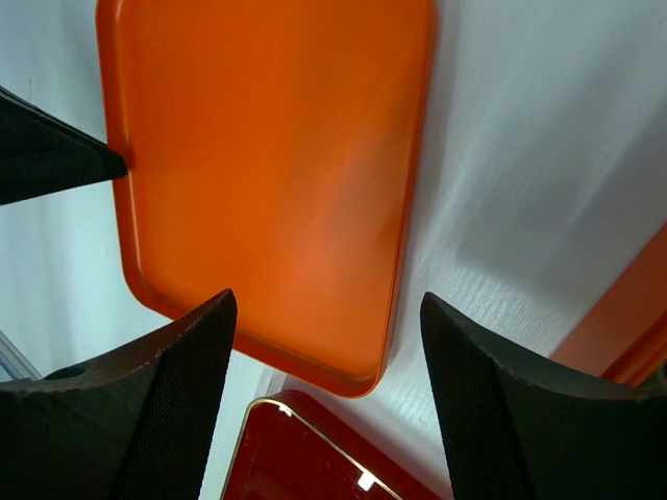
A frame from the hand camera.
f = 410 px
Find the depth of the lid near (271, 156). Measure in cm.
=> 19.3
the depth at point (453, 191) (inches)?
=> 6.0
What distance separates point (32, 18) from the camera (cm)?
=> 26.4
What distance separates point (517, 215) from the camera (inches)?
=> 5.7
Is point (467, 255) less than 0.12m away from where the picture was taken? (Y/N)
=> N
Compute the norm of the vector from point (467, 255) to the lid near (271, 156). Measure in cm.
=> 10.0
